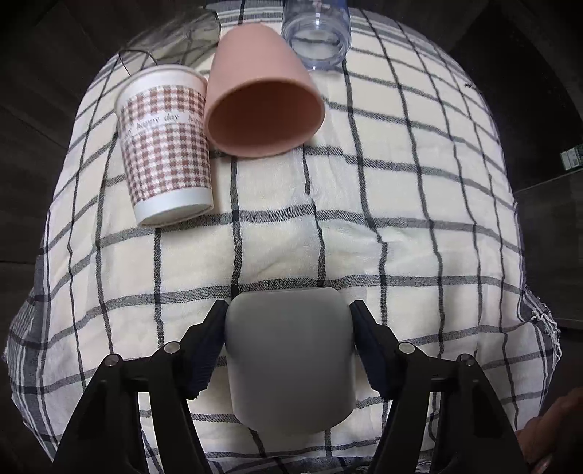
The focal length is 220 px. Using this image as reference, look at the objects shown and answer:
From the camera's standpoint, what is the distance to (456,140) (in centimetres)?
17.4

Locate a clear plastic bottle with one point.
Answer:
(315, 32)

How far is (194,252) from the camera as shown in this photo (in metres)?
0.15

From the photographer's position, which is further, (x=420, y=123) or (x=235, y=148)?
(x=420, y=123)

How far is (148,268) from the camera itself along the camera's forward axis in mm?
143

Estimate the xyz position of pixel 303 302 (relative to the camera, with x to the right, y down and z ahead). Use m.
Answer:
(0.006, 0.024, 0.096)

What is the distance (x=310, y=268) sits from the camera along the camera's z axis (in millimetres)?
150

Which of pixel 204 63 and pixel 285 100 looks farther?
pixel 204 63

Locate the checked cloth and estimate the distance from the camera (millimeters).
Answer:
[400, 204], 162 millimeters

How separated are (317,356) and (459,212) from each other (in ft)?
0.61

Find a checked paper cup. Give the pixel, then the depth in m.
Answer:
(164,145), 0.097 m

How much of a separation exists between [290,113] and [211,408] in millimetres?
227

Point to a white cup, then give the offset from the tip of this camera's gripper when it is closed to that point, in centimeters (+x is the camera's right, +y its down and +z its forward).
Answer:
(289, 368), offset (0.1, 1.5, -4.8)

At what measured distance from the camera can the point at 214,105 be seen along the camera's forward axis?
0.10m

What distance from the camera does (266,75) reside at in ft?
0.29

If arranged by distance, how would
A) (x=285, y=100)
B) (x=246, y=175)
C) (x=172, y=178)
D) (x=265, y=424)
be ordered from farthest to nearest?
1. (x=246, y=175)
2. (x=285, y=100)
3. (x=172, y=178)
4. (x=265, y=424)

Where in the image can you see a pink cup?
[262, 98]

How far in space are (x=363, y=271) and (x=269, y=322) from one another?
89mm

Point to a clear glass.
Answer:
[175,39]

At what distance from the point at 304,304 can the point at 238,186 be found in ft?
0.33

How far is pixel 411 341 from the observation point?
5.94 inches

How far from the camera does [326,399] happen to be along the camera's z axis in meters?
0.08

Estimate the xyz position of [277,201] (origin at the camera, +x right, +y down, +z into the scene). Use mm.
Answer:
(-8, -32, 154)
